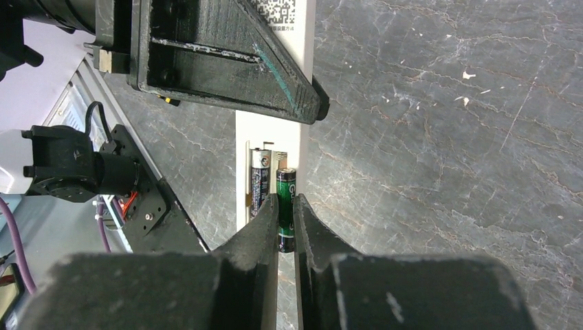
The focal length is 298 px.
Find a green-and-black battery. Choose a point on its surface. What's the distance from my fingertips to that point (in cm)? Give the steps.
Where the fingertips would meet: at (286, 199), depth: about 15.0 cm
Green-and-black battery: at (287, 200), depth: about 14.4 cm
Forward = object depth - fingertip depth = 14.4 - 15.0 = -0.6 cm
Right of the fingertips: about 0.0 cm
Down from the fingertips: about 0.0 cm
Straight-line distance = sqrt(forward^2 + right^2 + down^2) = sqrt((-0.6)^2 + 0.0^2 + 0.0^2) = 0.6 cm
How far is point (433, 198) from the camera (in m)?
0.282
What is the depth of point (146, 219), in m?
0.445
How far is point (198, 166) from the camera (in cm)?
42.4
